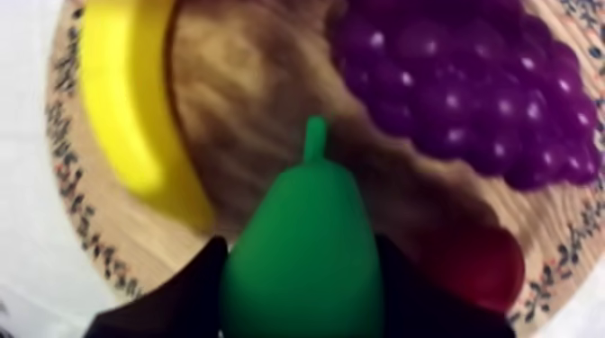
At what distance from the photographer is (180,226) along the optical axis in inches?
6.51

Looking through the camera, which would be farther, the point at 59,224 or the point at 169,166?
the point at 59,224

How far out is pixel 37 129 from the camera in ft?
0.54

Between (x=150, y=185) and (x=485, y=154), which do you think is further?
(x=150, y=185)

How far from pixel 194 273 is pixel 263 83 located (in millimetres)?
80

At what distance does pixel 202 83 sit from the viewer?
141mm

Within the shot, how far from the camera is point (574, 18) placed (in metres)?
0.10

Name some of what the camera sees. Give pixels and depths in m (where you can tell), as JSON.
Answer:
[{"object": "pear", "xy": [306, 261]}, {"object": "banana", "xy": [136, 118], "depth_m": 0.117}]

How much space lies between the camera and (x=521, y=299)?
0.15 m

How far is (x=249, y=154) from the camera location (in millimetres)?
149

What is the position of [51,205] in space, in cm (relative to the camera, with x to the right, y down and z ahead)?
(-17.0, 2.3, 18.2)

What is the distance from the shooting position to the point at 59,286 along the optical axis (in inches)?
8.27

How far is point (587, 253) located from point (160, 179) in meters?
0.20

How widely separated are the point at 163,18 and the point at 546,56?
132mm

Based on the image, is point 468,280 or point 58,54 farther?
point 58,54

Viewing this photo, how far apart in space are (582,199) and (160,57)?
0.640ft

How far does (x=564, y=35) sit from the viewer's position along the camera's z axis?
0.10 meters

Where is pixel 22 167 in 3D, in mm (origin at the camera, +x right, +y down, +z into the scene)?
(-194, -2, 176)
